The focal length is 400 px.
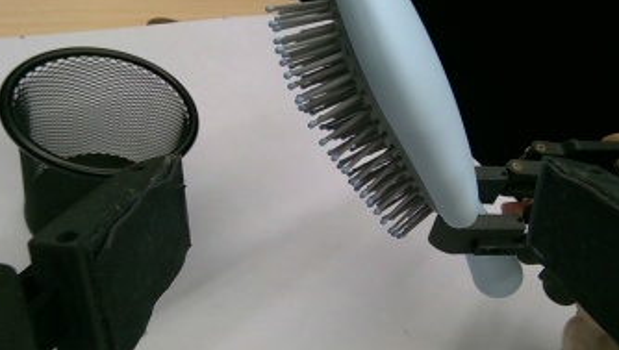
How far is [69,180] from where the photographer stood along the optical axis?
194 millimetres

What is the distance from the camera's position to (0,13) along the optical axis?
374mm

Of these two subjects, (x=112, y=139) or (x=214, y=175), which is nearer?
(x=112, y=139)

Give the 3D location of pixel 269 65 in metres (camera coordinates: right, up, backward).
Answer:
(-0.044, 0.123, -0.457)

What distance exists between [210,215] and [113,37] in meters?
0.204

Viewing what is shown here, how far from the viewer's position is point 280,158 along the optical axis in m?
0.378

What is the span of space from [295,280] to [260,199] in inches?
2.96

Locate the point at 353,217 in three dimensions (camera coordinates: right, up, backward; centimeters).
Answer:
(4.1, -3.9, -37.0)

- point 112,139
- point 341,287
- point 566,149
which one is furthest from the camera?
point 341,287

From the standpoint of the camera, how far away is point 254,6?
1.840 feet

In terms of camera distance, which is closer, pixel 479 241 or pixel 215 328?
pixel 479 241

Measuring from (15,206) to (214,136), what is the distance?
152 mm

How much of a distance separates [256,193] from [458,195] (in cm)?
21.1

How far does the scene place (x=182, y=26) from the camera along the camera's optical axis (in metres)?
0.433

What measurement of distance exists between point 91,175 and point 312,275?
0.595 ft

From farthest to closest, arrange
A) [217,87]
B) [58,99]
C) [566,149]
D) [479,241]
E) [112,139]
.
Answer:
[217,87] > [112,139] > [58,99] > [566,149] > [479,241]

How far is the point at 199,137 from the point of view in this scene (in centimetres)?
35.3

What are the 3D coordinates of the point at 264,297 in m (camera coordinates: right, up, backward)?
(-0.032, -0.087, -0.289)

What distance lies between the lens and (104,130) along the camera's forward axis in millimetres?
277

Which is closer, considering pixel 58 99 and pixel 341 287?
pixel 58 99

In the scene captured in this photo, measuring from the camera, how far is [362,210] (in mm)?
380

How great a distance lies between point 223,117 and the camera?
0.379 meters

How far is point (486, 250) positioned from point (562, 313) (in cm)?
30.7
